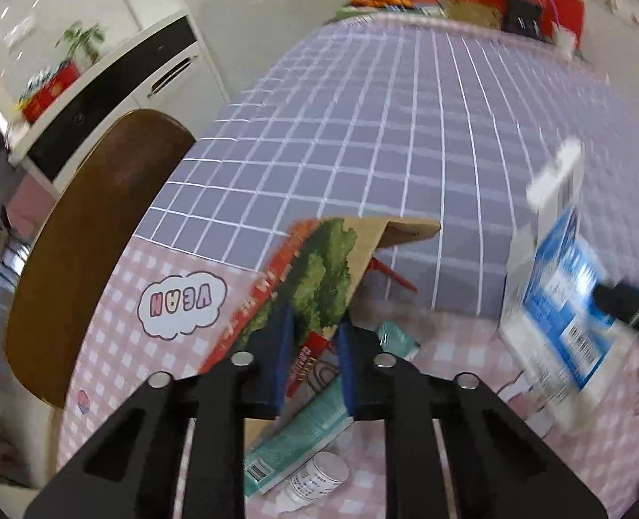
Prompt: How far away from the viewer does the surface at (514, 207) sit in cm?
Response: Roughly 19.7 cm

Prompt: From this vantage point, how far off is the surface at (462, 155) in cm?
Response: Roughly 23.3 cm

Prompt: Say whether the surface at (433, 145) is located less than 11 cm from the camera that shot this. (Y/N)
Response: N

